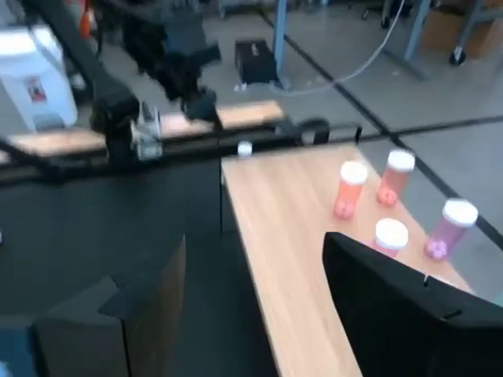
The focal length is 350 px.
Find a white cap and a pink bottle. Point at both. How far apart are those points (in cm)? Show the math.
White cap: pixel (391, 229), depth ≈ 30.0 cm
Pink bottle: pixel (459, 211), depth ≈ 31.1 cm
Offset in the image plane ≈ 7.0 cm
Depth offset = 31.1 - 30.0 = 1.1 cm
Distance = sqrt(offset in the image plane^2 + depth offset^2) = sqrt(7.0^2 + 1.1^2) = 7.1 cm
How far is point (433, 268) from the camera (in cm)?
33.8
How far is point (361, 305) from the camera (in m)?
0.082
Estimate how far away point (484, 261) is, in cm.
149.7
